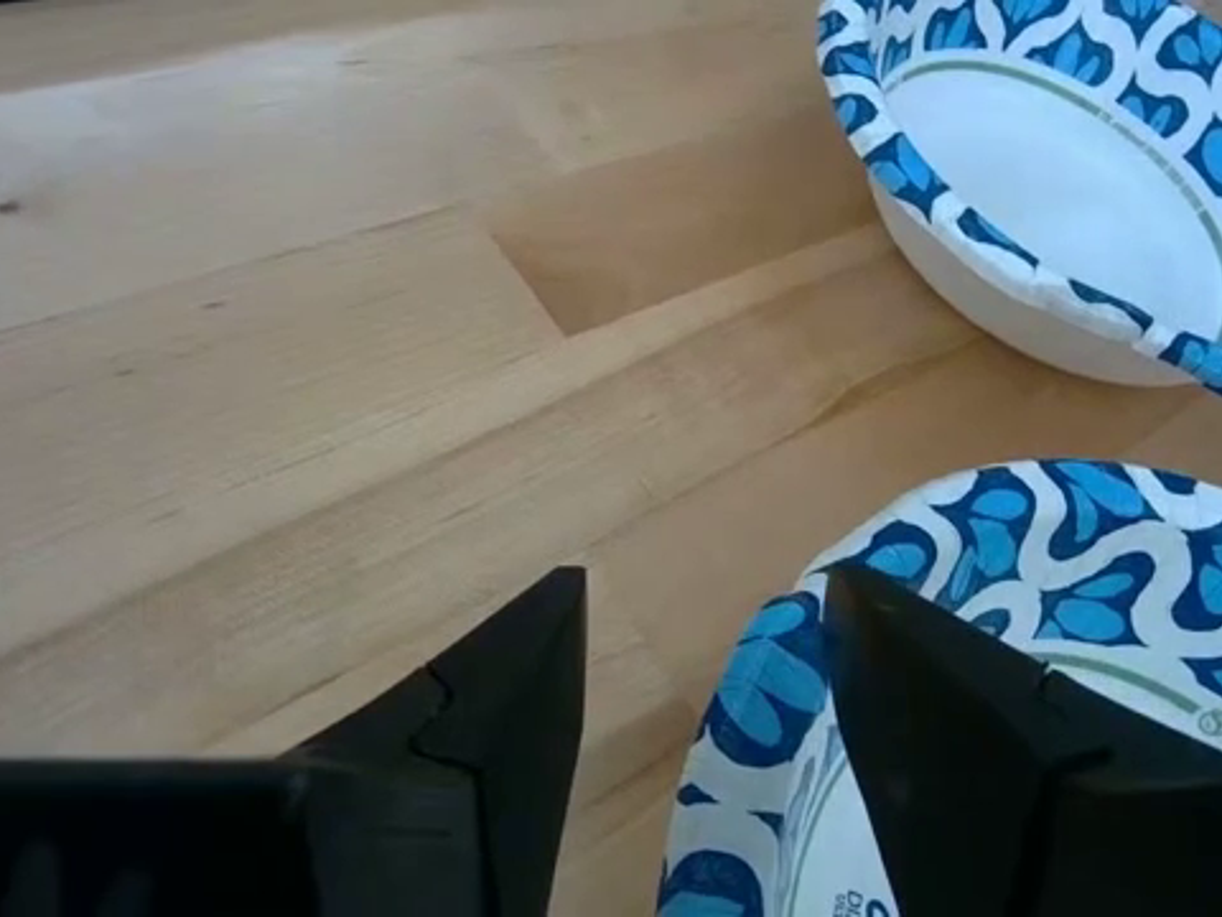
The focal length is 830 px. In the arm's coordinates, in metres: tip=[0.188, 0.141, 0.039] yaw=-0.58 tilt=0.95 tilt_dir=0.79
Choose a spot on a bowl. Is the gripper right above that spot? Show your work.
Bowl: at (1144, 212)
Where the gripper would land: (615, 710)
Error right in the image ≈ 0.170 m
Error up in the image ≈ 0.168 m
Image right, in the arm's axes = (cos(yaw), sin(yaw)) = (cos(-0.58), sin(-0.58)) = (0.836, -0.548)
Image up, in the arm's axes = (-sin(yaw), cos(yaw)) = (0.548, 0.836)
Move = error right × image right + error up × image up = 0.170 × (0.836, -0.548) + 0.168 × (0.548, 0.836) = (0.234, 0.047) m
Goal = tip + move = (0.188, 0.141) + (0.234, 0.047) = (0.422, 0.188) m
Distance to move = √(0.234² + 0.047²) = 0.239 m
Lined up (within 0.02 m)? 0.239 ≥ 0.02, so no
